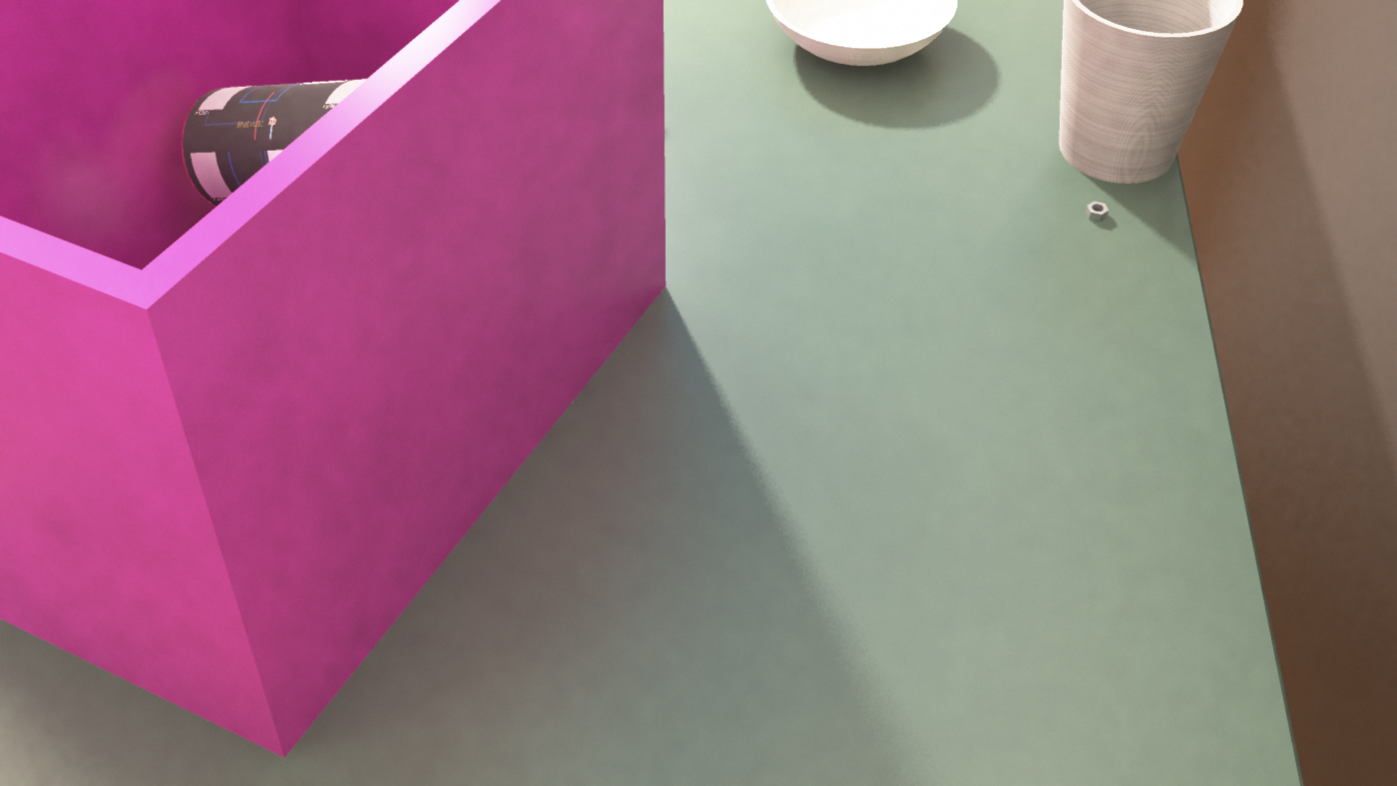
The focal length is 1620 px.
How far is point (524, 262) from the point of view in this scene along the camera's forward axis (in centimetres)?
63.9

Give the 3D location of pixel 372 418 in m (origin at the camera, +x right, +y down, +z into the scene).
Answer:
(-0.115, 0.009, 0.571)

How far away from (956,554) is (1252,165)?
2.163 ft

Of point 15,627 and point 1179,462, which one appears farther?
point 1179,462

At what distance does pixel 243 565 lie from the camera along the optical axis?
0.53 meters

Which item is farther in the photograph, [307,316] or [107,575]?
[107,575]

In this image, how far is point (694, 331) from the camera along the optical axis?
76.3 cm

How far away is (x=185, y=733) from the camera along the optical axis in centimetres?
60.2

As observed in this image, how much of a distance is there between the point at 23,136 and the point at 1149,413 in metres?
0.49

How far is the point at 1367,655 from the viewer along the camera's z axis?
0.90 m

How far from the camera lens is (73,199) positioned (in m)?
0.67

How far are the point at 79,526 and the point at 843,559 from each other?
11.60 inches

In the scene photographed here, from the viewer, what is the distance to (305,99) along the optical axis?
0.66m

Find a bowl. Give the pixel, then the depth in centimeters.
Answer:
(862, 27), 94.7 centimeters

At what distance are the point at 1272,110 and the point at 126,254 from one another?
81.3 centimetres

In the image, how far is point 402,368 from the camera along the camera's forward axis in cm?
57.9

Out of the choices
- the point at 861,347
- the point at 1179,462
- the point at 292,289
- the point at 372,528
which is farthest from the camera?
the point at 861,347

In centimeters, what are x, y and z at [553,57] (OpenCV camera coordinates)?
(-5.4, -12.6, 60.4)
